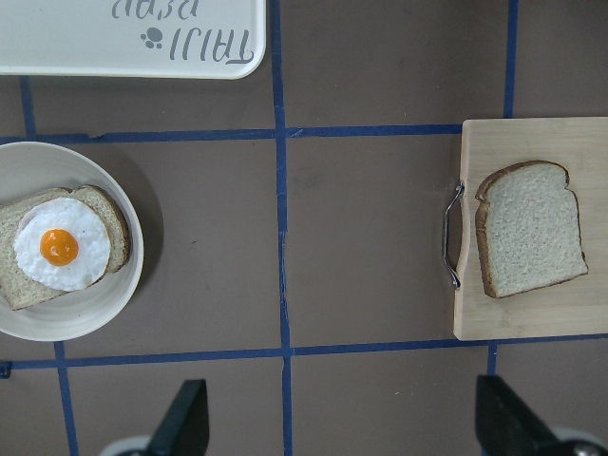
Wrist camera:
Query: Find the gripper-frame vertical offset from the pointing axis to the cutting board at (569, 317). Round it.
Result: Down by 0.08 m
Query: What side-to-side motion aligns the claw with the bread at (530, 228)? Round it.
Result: Right by 0.22 m
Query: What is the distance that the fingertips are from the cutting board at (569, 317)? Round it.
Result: 0.44 m
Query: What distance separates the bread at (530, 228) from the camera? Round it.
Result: 0.46 m
